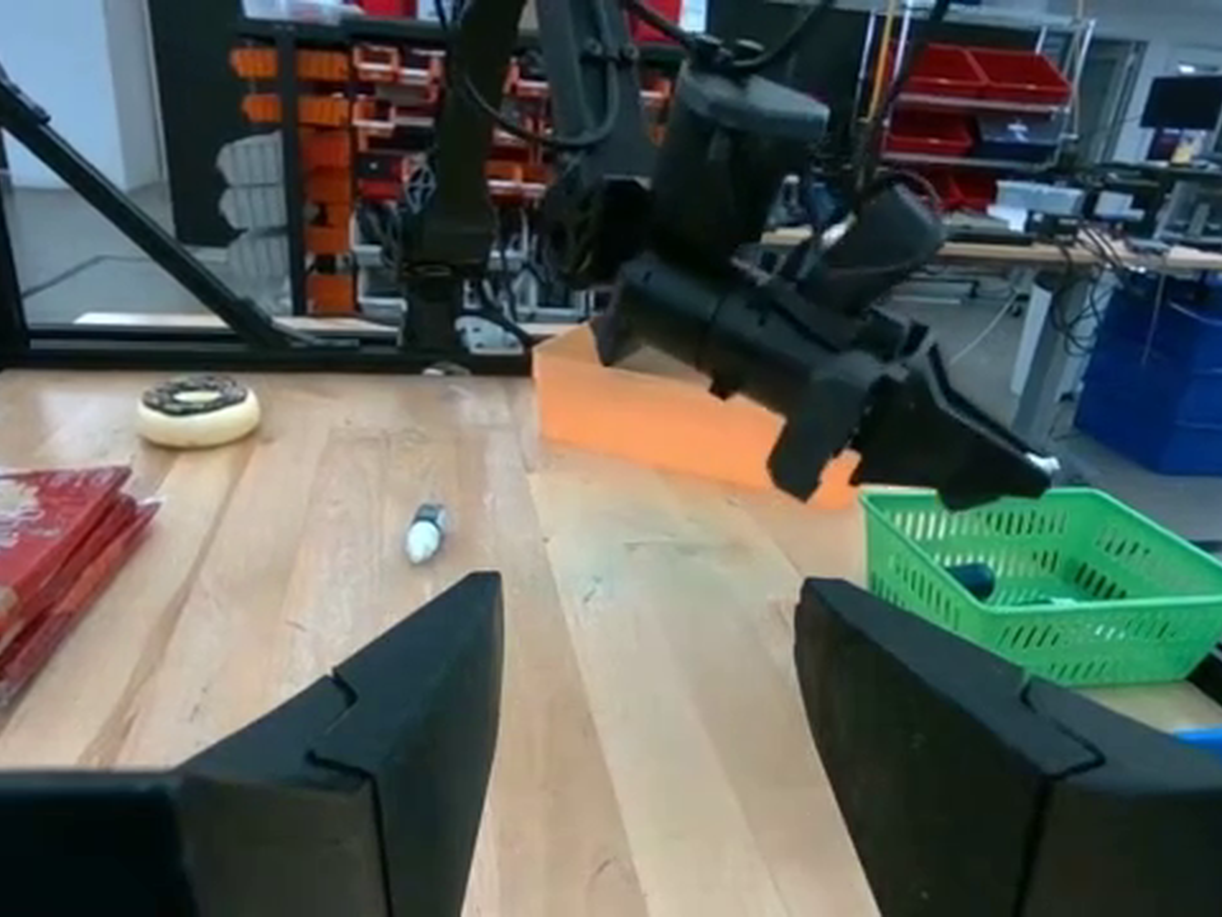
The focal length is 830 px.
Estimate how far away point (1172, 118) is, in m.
3.603
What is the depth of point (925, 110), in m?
3.441
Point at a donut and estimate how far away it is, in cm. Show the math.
Pixel: (197, 408)
Edge pixels: (138, 411), (258, 411)
Size in pixels = 258 − 138 = 120 px
True size ≈ 8.1 cm
Depth = focal length × true size / size in pixels = 830 × 8.1 / 120 = 56.0 cm
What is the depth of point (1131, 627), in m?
0.373
